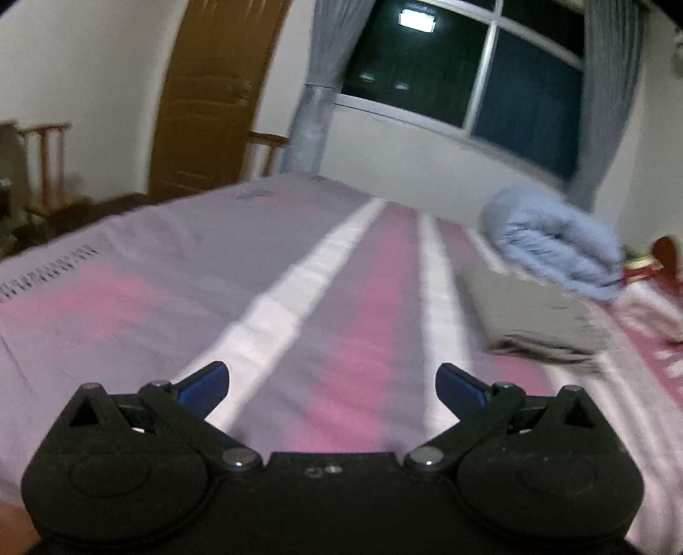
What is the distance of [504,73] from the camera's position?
4.517 feet

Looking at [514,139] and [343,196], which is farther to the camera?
[514,139]

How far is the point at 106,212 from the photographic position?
1636 millimetres

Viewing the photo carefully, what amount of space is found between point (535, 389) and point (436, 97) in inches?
70.13

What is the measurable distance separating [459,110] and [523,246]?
3.727ft

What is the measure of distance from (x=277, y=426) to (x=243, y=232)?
39.8 cm

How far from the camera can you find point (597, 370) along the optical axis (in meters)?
0.41

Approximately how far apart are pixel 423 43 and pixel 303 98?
32.26 inches

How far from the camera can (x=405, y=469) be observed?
5.6 cm

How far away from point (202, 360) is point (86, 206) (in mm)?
1577

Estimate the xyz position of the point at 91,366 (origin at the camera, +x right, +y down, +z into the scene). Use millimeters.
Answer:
(-200, 62, 198)

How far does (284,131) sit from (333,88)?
0.39 m

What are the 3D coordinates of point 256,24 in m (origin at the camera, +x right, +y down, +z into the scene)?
(-0.489, -1.665, 1.410)

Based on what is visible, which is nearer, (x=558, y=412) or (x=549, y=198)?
(x=558, y=412)

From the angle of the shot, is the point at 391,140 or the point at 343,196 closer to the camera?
the point at 343,196

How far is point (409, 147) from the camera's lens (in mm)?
1645

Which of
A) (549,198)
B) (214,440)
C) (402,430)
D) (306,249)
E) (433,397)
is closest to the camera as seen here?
(214,440)

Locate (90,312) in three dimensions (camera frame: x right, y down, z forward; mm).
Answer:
(-248, 21, 251)

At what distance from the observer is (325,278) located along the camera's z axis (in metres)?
0.46

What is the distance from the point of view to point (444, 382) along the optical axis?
12.6 centimetres

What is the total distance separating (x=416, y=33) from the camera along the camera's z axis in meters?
1.39

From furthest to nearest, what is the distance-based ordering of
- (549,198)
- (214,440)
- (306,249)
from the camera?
(549,198) > (306,249) > (214,440)

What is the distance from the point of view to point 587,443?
0.05 meters
